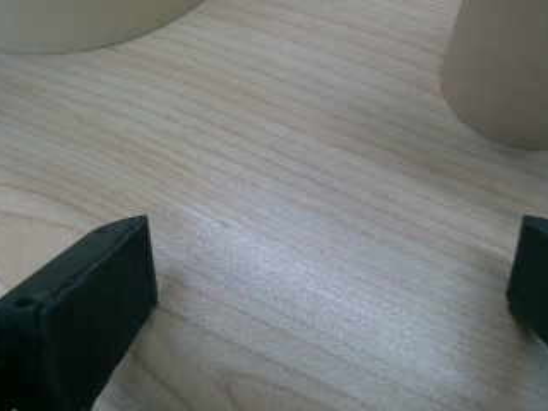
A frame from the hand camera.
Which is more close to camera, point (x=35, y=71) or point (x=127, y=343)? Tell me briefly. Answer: Point (x=127, y=343), I think.
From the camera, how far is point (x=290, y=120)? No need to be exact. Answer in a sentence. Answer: Its depth is about 12 cm.
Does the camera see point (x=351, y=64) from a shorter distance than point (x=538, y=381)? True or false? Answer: false
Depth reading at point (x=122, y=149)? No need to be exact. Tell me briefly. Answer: Roughly 12 cm.
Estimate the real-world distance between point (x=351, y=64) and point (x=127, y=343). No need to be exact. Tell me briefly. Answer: Approximately 11 cm.
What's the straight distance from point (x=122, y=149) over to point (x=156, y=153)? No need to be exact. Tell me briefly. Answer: Estimated: 1 cm.
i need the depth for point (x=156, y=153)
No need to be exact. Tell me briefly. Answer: Maybe 12 cm.
